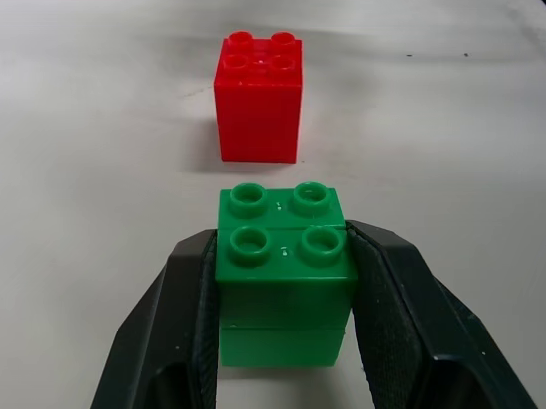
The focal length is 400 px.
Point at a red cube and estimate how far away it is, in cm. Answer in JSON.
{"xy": [258, 78], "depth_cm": 13.4}
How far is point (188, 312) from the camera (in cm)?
6.5
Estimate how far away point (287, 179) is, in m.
0.153
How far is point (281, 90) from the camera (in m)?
0.132
